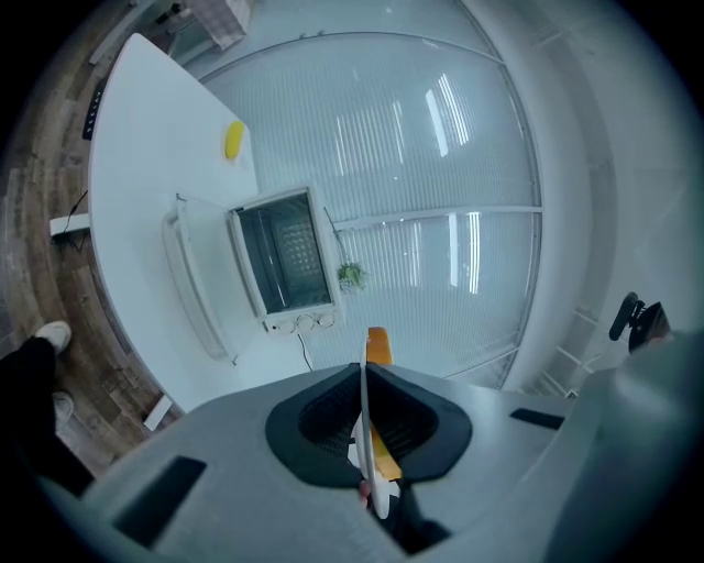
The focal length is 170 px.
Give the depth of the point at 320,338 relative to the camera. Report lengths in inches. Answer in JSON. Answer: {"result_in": 33.3}
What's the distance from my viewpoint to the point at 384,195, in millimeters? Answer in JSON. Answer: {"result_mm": 659}
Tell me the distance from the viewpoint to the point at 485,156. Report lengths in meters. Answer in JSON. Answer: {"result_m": 0.608}
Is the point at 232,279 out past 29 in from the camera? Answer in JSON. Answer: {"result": false}
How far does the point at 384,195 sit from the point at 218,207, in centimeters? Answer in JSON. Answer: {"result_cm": 60.3}
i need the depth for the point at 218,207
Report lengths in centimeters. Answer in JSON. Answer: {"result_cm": 34.7}
